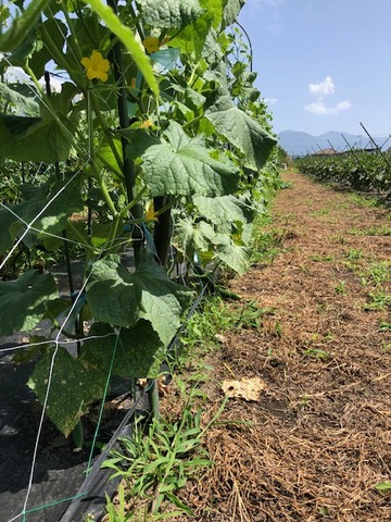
<question>how far is it the sunlit leaf at pixel column 136, row 296 to the yellowing leaf at pixel column 243, row 388
A: 0.26 m
B: 0.37 m
C: 0.76 m
D: 0.53 m</question>
<answer>D</answer>
<question>So which is further, the large green leaf at pixel column 93, row 370 or the yellowing leaf at pixel column 243, row 388?
A: the yellowing leaf
B: the large green leaf</question>
<answer>A</answer>
<question>How far does the spot at column 10, row 426 lie from the point of view of this shot?
A: 7.62 m
B: 2.34 m
C: 1.29 m
D: 4.22 m</question>
<answer>C</answer>
<question>Which has the larger distance to the camera, the spot at column 262, row 404 or the sunlit leaf at pixel column 136, row 296?
A: the spot at column 262, row 404
B: the sunlit leaf at pixel column 136, row 296</question>
<answer>A</answer>
<question>How far away does the yellow cucumber flower at pixel column 96, row 66 sit from the point where this was shot?
A: 1.50 m
B: 0.97 m</question>
<answer>B</answer>
